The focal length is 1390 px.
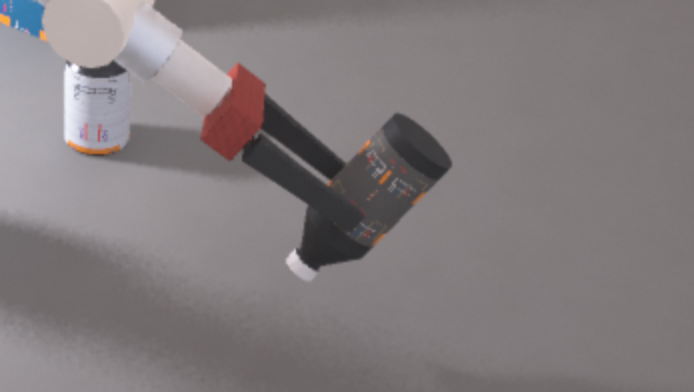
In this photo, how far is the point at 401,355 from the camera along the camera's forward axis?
4.380 ft

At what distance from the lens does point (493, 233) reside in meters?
1.51

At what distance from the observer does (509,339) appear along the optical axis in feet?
4.51

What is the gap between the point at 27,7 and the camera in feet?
5.58

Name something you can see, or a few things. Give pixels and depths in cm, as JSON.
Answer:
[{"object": "bottle", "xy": [373, 193], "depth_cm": 123.5}, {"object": "can", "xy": [97, 109], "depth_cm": 148.7}]

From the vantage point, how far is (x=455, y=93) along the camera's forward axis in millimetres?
1730

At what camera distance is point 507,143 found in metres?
1.65
